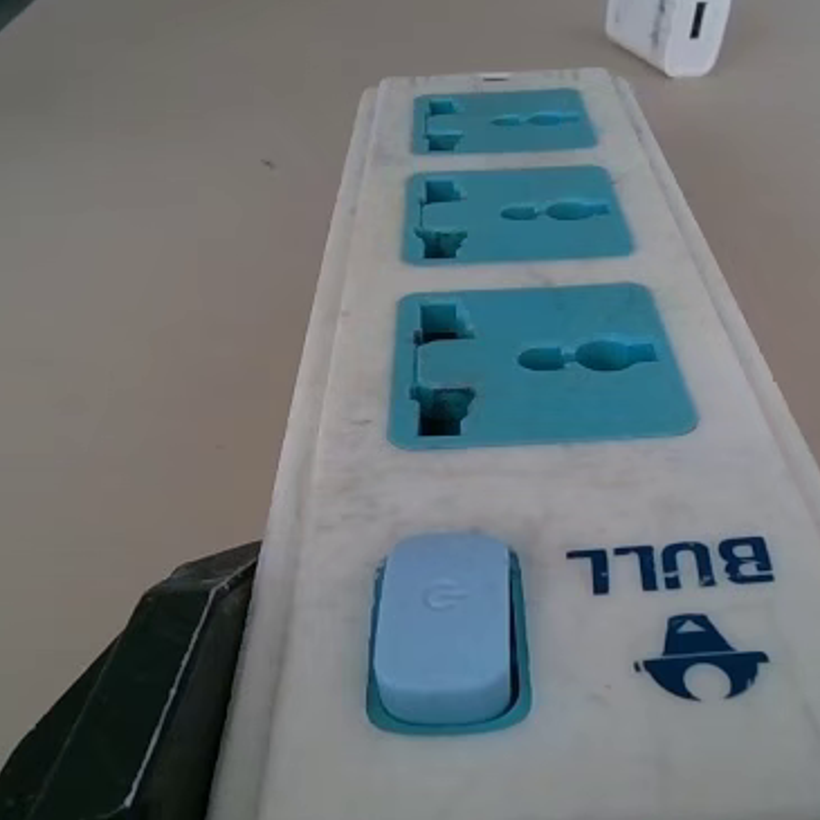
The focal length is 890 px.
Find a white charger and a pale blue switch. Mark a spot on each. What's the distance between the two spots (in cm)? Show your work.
White charger: at (675, 12), depth ≈ 26.4 cm
Pale blue switch: at (441, 630), depth ≈ 7.0 cm
Difference across the image ≈ 16.6 cm
Depth difference = 26.4 - 7.0 = 19.4 cm
Distance = √(difference across the image² + depth difference²) = √(16.6² + 19.4²) = 25.5 cm
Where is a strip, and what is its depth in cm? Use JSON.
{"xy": [542, 513], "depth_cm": 8.3}
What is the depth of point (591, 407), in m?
0.095
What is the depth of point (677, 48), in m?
0.273
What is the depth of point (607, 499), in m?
0.084
